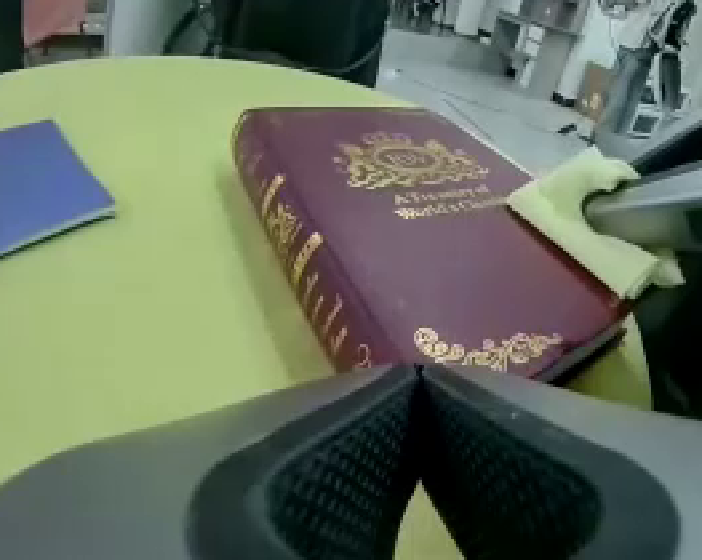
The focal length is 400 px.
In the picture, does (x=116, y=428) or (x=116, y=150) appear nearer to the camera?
(x=116, y=428)

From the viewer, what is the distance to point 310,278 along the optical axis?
0.171 m

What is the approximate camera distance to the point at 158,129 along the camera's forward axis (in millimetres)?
303

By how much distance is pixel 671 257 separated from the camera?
167mm

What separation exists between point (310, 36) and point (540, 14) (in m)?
4.196

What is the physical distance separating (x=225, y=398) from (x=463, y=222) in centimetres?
13.0

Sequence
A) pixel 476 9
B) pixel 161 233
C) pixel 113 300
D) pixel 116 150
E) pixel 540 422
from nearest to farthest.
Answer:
pixel 540 422, pixel 113 300, pixel 161 233, pixel 116 150, pixel 476 9

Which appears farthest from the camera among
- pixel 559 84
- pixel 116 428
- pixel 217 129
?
pixel 559 84

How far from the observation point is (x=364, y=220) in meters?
0.182

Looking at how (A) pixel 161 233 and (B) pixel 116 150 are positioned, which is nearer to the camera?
(A) pixel 161 233

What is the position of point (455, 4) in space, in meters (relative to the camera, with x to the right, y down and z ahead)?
(1.225, -3.362, 4.057)

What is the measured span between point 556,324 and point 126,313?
18.2 cm

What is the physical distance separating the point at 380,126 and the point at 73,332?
0.213m

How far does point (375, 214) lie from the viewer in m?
0.185

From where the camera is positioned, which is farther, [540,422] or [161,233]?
[161,233]

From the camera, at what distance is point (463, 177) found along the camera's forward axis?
8.91 inches

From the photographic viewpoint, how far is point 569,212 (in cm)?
18.5

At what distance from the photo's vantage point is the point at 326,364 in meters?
0.178

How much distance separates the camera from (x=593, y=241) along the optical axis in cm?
17.7

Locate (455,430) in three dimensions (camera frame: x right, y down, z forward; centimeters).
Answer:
(2.4, 3.8, 9.9)

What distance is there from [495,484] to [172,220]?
210 millimetres

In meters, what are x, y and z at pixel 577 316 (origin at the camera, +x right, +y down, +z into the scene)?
(0.092, 0.019, 0.155)

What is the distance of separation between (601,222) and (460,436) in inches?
5.41
